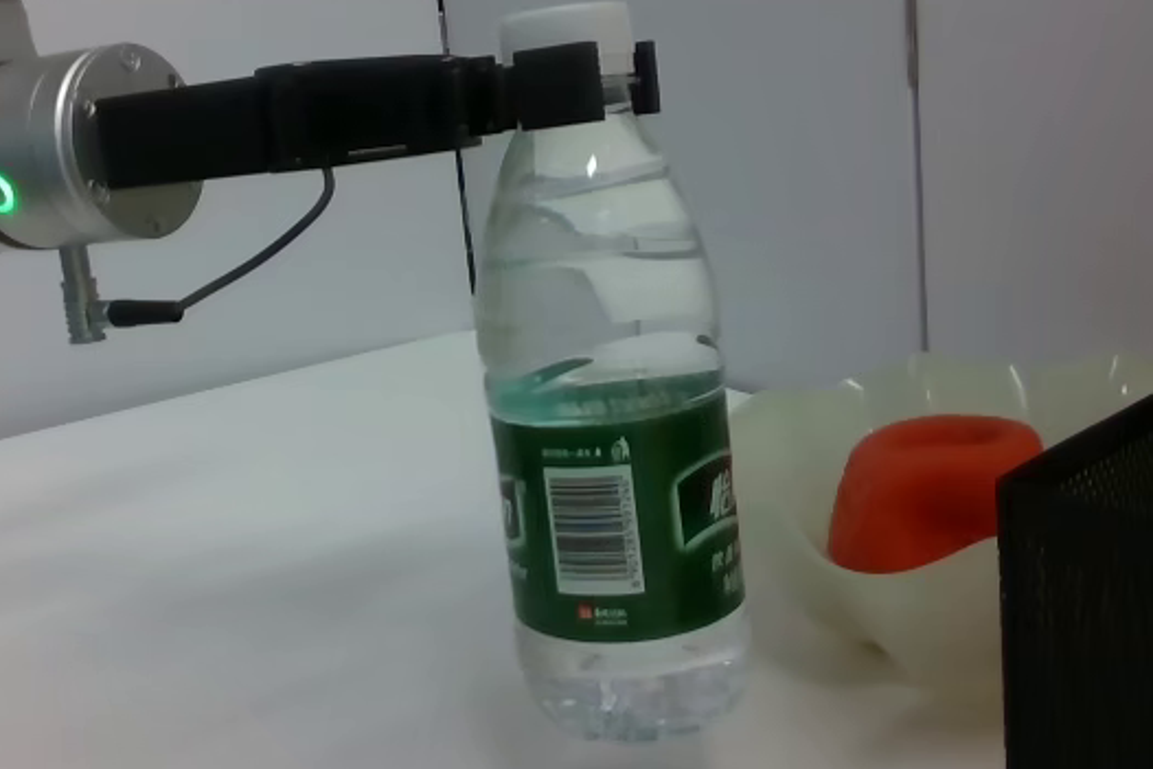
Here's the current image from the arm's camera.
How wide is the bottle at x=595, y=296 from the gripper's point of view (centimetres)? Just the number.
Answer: 6
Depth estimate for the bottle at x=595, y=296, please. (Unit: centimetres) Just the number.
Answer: 32
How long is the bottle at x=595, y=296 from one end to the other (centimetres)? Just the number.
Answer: 18
